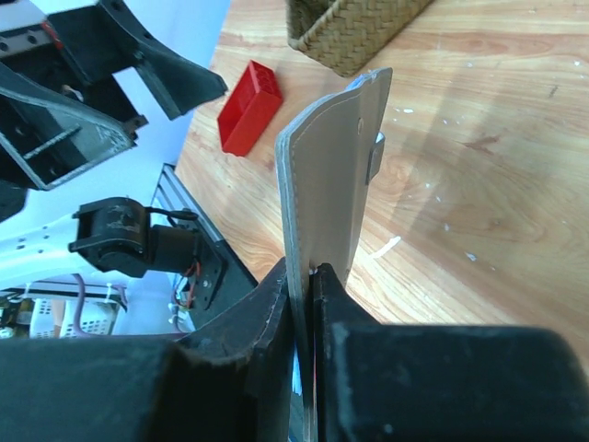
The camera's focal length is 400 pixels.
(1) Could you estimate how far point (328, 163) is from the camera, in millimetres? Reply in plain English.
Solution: Point (328, 163) appears at a camera distance of 137mm.
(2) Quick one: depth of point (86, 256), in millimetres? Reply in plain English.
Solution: Point (86, 256) has a depth from the camera of 481mm.
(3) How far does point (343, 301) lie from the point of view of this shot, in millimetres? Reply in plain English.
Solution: From the lens, point (343, 301) is about 99mm away.
